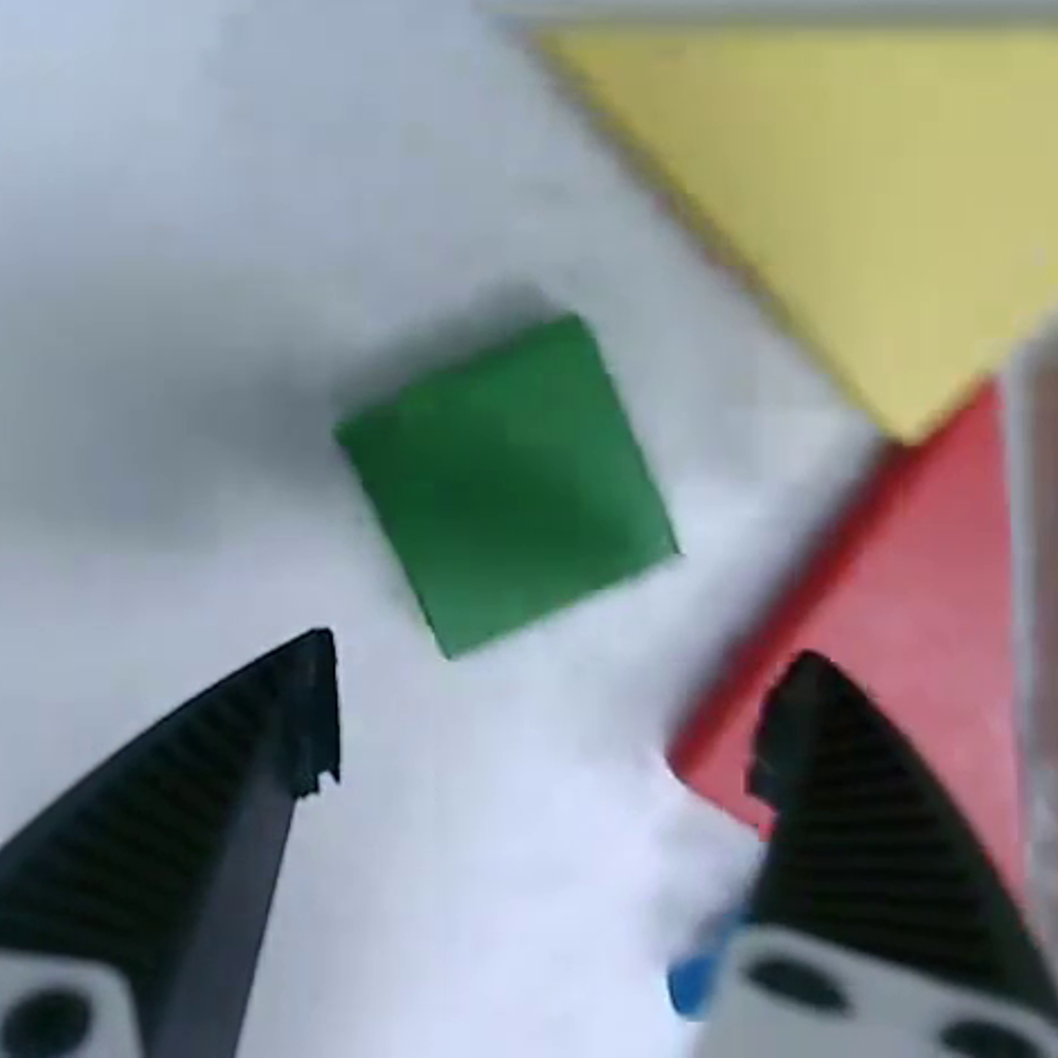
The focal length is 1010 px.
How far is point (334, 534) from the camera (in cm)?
14.2
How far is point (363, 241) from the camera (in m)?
0.13
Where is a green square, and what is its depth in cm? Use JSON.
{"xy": [509, 485], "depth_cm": 13.4}
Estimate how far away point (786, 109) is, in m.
0.12
